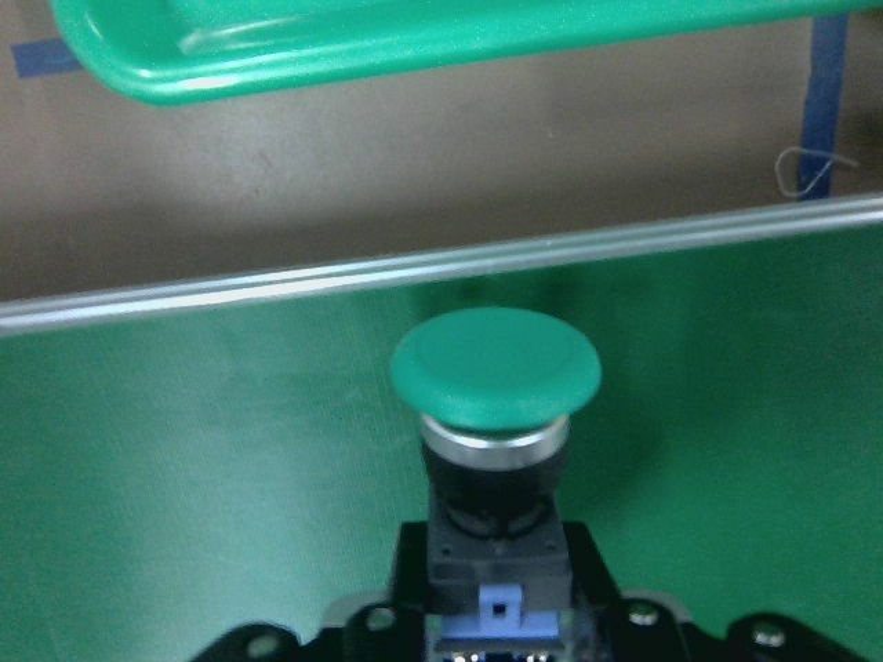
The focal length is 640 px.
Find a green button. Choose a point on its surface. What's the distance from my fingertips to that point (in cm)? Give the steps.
Where the fingertips would meet: pixel (491, 562), depth ≈ 16.0 cm
Green button: pixel (479, 368), depth ≈ 13.1 cm
Ahead = object depth - fingertip depth = 13.1 - 16.0 = -2.9 cm
Right of the fingertips ≈ -0.5 cm
Down from the fingertips ≈ -5.0 cm
Distance = √(ahead² + right² + down²) = √((-2.9)² + (-0.5)² + (-5.0)²) = 5.8 cm
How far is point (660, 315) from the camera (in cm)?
14.7
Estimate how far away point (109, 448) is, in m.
0.169
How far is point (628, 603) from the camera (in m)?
0.115
